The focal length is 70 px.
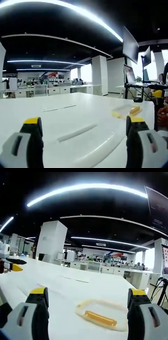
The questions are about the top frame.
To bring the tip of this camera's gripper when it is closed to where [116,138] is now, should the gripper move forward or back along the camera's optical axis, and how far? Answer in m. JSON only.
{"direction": "forward", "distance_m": 0.060}

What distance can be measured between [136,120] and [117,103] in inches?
22.39

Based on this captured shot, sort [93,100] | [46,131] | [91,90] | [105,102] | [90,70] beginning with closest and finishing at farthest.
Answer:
[46,131] < [105,102] < [93,100] < [91,90] < [90,70]

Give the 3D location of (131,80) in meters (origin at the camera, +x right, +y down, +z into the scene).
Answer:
(0.609, -0.046, 0.800)

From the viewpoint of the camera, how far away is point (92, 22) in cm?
179.1

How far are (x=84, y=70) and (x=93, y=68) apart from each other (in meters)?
1.594

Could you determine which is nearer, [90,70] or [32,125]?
[32,125]

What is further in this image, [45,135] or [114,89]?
[114,89]

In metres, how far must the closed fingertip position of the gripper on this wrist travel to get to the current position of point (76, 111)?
0.371

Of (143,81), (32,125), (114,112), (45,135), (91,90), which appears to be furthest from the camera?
(91,90)

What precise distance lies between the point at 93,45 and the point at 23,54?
382.8 cm

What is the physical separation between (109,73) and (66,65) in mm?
3485

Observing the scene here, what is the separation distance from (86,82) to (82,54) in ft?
8.317

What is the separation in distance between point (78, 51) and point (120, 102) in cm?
393.9

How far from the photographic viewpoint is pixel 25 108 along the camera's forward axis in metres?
0.434

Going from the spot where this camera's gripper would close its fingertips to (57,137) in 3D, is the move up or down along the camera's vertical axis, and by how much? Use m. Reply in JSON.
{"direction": "down", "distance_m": 0.145}

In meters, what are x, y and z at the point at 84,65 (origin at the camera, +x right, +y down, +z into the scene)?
(0.047, -1.647, 6.251)

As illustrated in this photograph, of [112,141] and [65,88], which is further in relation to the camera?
[65,88]

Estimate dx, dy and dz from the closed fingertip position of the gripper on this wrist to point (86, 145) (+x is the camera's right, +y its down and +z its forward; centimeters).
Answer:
(1.3, 14.2, 5.0)

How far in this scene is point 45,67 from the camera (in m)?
5.444

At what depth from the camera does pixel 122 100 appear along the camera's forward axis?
64.5 centimetres

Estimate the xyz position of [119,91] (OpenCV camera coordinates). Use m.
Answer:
(2.480, 0.549, 4.726)

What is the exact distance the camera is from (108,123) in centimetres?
29.5

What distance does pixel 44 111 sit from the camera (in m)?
0.445

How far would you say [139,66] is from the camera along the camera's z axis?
3.533 metres

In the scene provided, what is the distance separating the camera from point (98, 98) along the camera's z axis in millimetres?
843

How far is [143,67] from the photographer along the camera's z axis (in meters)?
1.224
